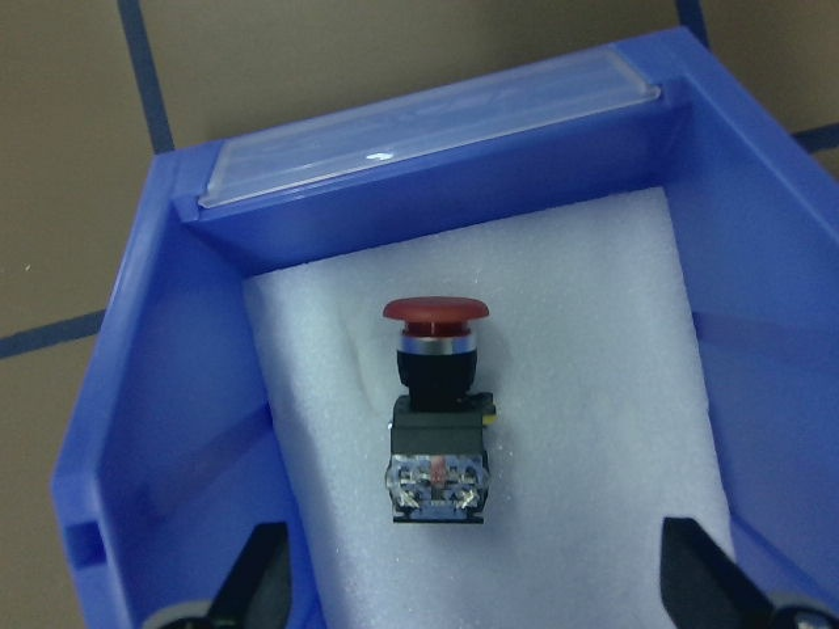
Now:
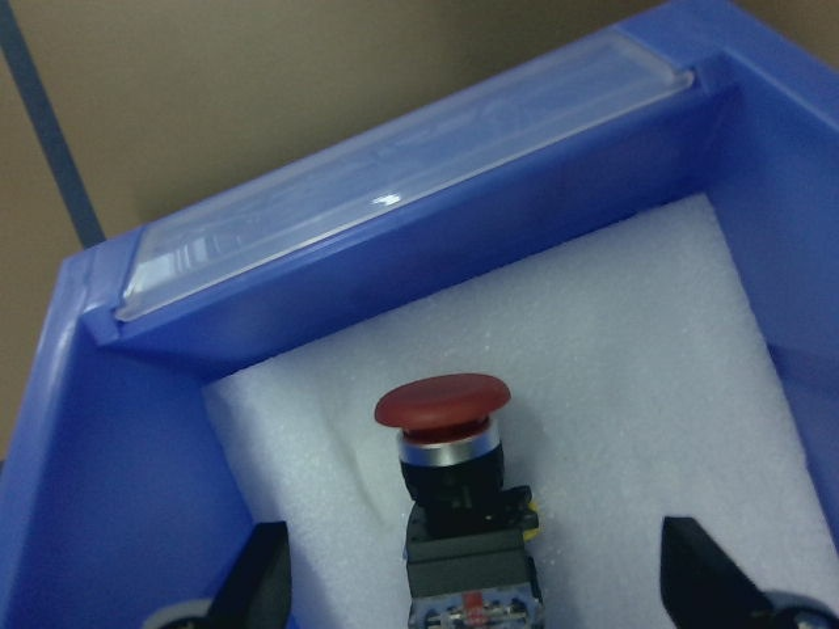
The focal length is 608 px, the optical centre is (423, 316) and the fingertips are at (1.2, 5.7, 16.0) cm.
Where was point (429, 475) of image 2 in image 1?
[418, 361]
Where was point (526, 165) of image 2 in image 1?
[526, 139]
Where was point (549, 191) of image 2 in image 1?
[541, 164]
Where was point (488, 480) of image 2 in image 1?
[462, 374]
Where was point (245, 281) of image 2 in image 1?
[300, 192]
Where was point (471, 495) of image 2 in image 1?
[448, 382]
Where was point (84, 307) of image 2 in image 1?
[174, 192]
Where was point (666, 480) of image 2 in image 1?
[599, 407]
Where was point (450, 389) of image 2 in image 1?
[443, 300]
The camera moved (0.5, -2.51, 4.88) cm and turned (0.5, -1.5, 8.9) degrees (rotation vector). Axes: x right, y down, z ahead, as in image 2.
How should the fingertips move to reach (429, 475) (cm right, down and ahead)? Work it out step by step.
Match in image 1: (418, 361)
Lens distortion: small
Corrected for the turn = (418, 361) rotated by (-0.5, 1.5, -8.9) degrees = (441, 365)
Parallax in y = 365 − 475 = -110 px
Pixels from centre = 365 − 316 = 49 px
Depth = (focal length × move down − pixels from centre × move ahead) / parallax = (608 × (-2.51) − 49 × 4.88) / (-110) = (-1526.08 − 239.12) / (-110) = -1765.2 / (-110) = 16.0 cm
Right of the camera = (x − centre x) × depth / focal length = (429 − 423) × 16.0 / 608 = 0.2 cm
Down from the camera = (y − centre y) × depth / focal length = (475 − 316) × 16.0 / 608 = 4.2 cm
From the fingertips = (right, down, depth) − fingertips = (0.2, 4.2, 16.0) − (1.2, 5.7, 16.0) = (-1.0, -1.5, 0.0) cm
Between the fingers? maybe
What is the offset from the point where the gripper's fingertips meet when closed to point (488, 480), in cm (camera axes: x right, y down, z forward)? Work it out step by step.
Match in image 1: (462, 374)
Lens distortion: small
Corrected for the turn = (462, 374) rotated by (-0.5, 1.5, -8.9) degrees = (487, 371)
Parallax in y = 371 − 480 = -109 px
Pixels from centre = 371 − 316 = 55 px
Depth = (focal length × move down − pixels from centre × move ahead) / parallax = (608 × (-2.51) − 55 × 4.88) / (-109) = (-1526.08 − 268.4) / (-109) = -1794.48 / (-109) = 16.5 cm
Right of the camera = (x − centre x) × depth / focal length = (488 − 423) × 16.5 / 608 = 1.8 cm
Down from the camera = (y − centre y) × depth / focal length = (480 − 316) × 16.5 / 608 = 4.5 cm
From the fingertips = (right, down, depth) − fingertips = (1.8, 4.5, 16.5) − (1.2, 5.7, 16.0) = (0.6, -1.2, 0.5) cm
Between the fingers? maybe
